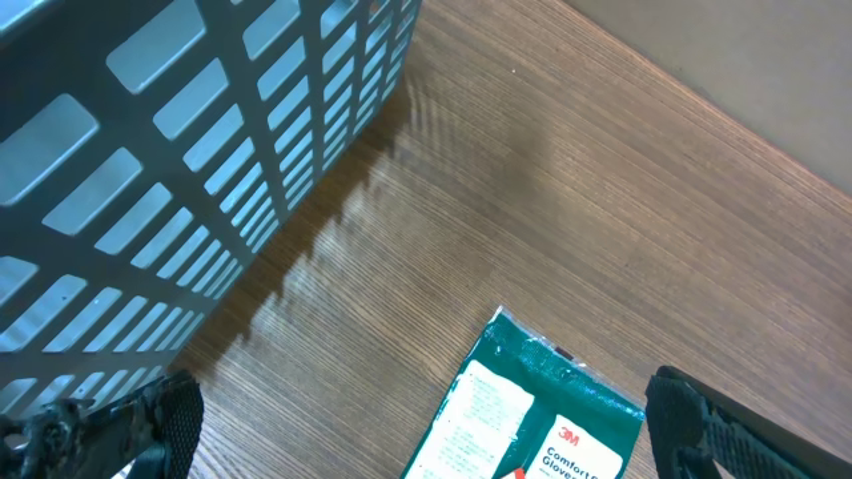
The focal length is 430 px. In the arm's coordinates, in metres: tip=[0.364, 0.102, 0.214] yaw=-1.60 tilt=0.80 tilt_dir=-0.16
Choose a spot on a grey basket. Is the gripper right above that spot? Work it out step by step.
Grey basket: at (200, 159)
Going straight down, the gripper lands at: (384, 390)
Gap right in the image ≈ -0.074 m
Gap up in the image ≈ 0.077 m
Image right, in the arm's axes = (cos(yaw), sin(yaw)) = (cos(-1.60), sin(-1.60)) = (-0.029, -1.000)
Image up, in the arm's axes = (-sin(yaw), cos(yaw)) = (1.000, -0.029)
Move = gap right * image right + gap up * image up = -0.074 * (-0.029, -1.000) + 0.077 * (1.000, -0.029) = (0.079, 0.072) m
Target = tip + move = (0.364, 0.102) + (0.079, 0.072) = (0.443, 0.174) m
Length of the move = sqrt(0.079^2 + 0.072^2) = 0.107 m
Lined up (within 0.02 m)? 0.107 >= 0.02, so no
